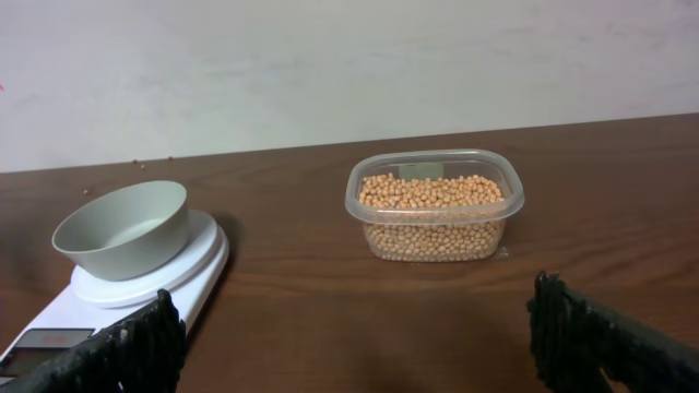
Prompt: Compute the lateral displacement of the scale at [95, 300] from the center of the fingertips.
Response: left 22.2cm

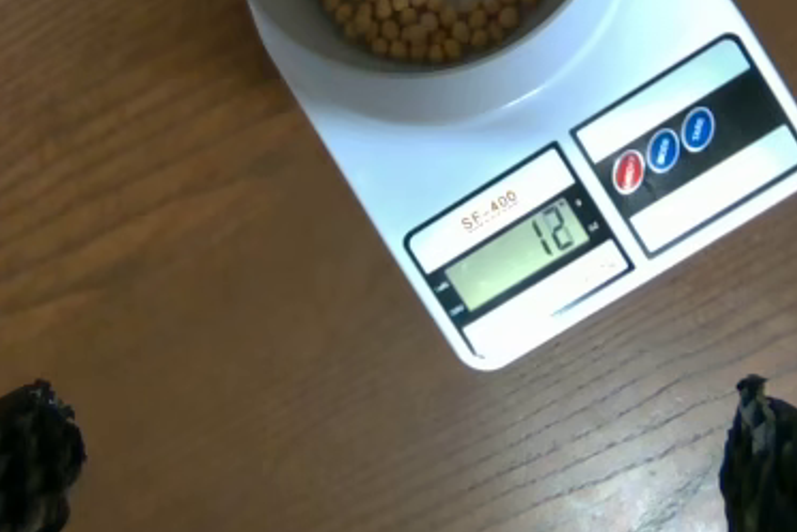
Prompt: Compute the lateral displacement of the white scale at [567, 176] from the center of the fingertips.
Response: right 6.0cm

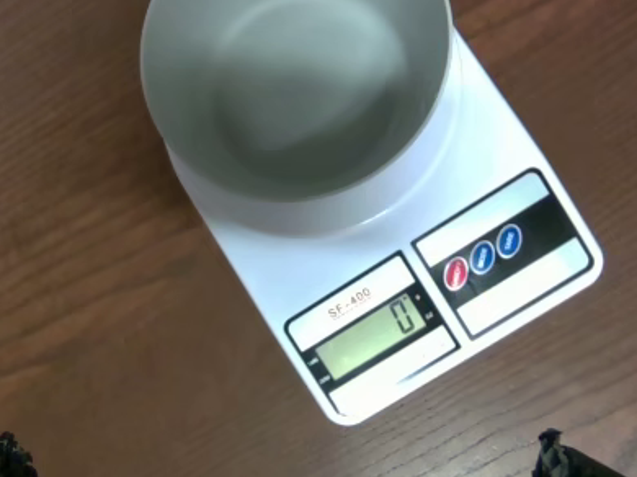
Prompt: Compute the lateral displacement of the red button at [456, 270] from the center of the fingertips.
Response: right 8.2cm

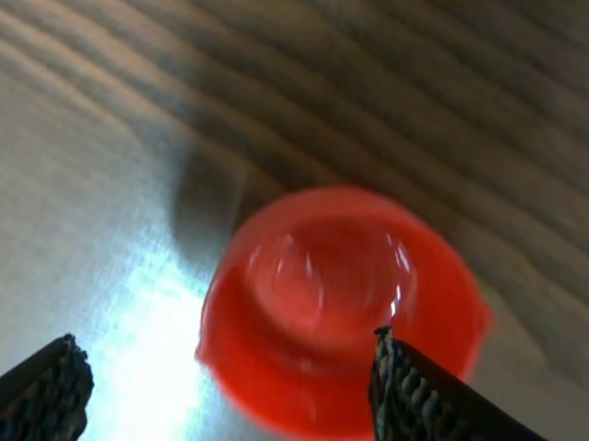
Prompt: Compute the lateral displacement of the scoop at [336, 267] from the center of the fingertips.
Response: right 3.0cm

